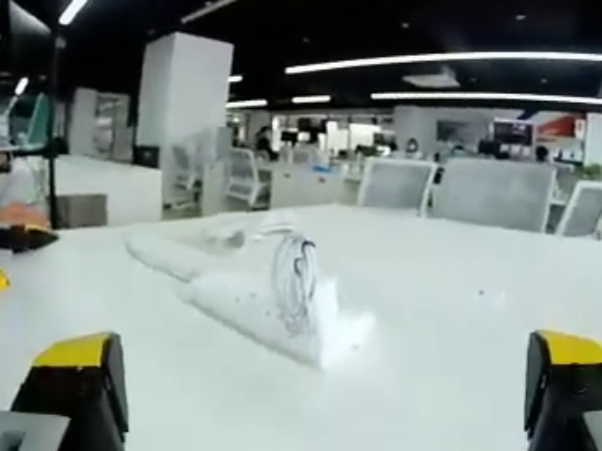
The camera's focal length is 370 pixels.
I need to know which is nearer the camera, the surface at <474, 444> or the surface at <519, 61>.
The surface at <474, 444>

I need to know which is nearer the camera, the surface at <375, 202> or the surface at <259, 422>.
The surface at <259, 422>

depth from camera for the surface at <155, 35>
Around 470 centimetres

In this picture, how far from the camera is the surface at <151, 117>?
Around 475 centimetres

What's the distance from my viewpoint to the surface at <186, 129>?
Around 470 centimetres

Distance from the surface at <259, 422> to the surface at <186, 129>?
Around 493 centimetres

